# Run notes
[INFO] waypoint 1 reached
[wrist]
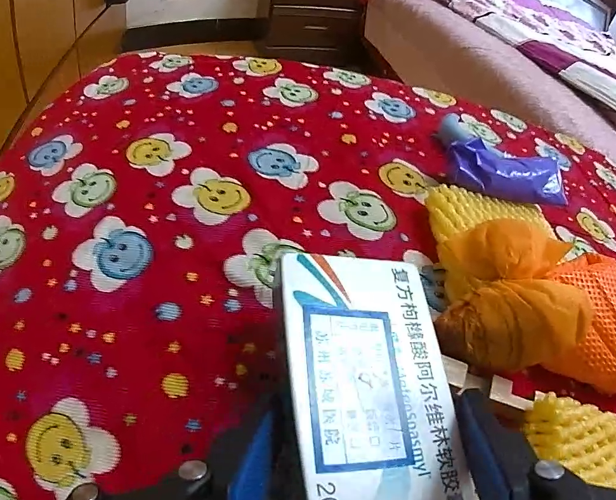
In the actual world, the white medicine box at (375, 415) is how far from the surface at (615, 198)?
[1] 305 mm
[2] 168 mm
[1]
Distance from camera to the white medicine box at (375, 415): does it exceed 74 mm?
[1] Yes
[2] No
[1]
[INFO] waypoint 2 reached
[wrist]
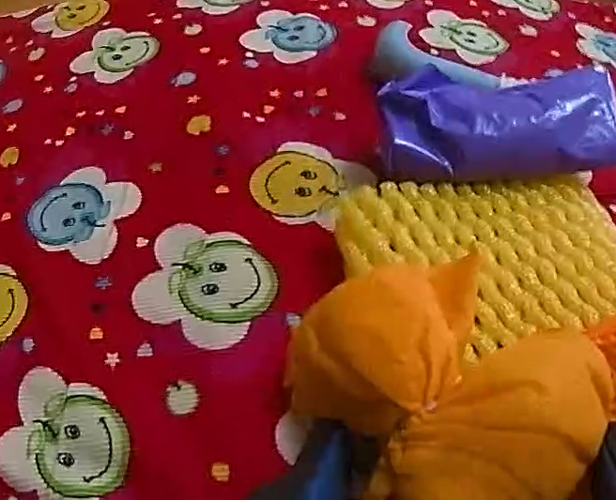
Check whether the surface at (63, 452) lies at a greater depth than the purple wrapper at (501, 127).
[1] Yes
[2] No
[2]
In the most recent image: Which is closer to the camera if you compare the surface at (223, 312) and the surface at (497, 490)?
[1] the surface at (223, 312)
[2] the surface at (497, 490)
[2]
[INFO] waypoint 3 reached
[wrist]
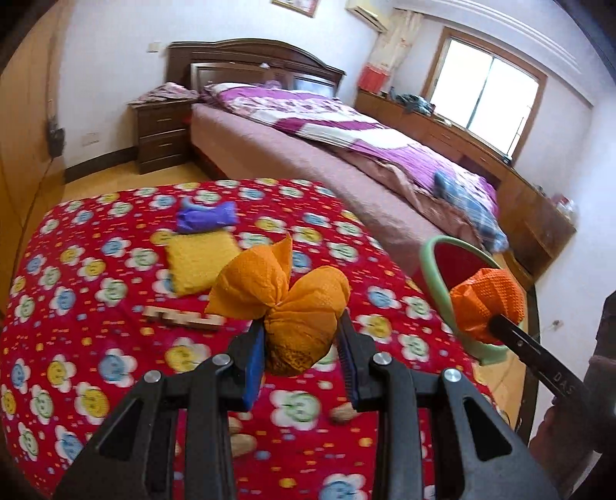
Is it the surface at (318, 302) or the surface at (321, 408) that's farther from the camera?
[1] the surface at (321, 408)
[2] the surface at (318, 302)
[1]
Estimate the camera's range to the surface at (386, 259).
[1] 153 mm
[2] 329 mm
[2]
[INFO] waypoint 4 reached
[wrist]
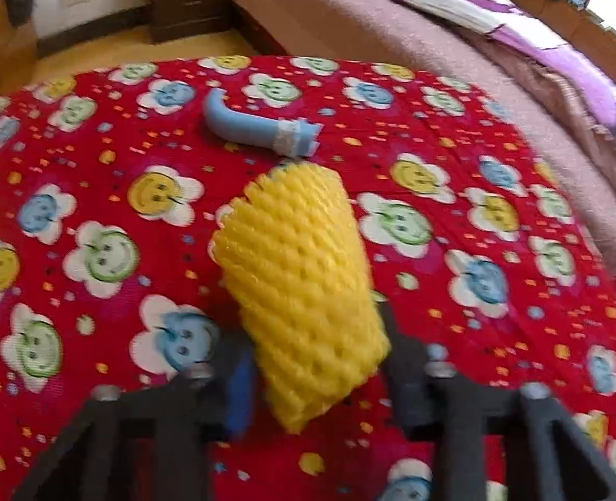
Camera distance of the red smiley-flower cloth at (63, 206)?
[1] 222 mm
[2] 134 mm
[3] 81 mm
[2]
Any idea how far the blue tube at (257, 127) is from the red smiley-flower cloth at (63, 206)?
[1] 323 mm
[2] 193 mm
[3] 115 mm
[3]
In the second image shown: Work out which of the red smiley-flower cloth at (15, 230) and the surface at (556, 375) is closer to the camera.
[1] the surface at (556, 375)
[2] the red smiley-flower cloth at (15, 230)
[1]
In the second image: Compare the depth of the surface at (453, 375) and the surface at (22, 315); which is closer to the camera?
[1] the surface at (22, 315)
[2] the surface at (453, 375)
[2]
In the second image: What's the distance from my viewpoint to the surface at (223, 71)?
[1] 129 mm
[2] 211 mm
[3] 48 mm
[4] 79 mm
[2]
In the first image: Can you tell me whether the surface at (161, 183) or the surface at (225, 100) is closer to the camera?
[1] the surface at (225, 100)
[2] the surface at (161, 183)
[2]
